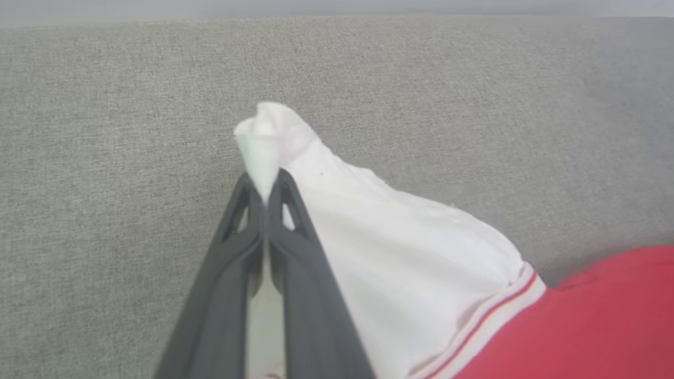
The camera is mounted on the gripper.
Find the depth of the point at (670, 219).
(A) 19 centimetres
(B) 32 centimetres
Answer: B
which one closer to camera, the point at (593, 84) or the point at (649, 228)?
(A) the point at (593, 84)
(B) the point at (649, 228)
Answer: B
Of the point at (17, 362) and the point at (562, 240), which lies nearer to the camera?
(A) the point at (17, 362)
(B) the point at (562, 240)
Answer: A
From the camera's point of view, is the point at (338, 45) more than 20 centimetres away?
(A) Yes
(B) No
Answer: A
